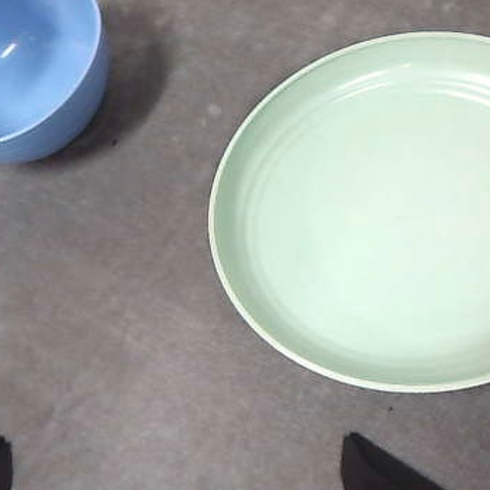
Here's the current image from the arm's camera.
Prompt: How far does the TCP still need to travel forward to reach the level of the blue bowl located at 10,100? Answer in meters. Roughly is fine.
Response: 0.36 m

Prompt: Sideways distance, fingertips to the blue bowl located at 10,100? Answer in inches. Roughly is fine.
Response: Left: 5 in

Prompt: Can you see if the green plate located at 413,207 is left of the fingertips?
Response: No

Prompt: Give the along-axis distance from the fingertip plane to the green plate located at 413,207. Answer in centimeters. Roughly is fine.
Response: 23 cm

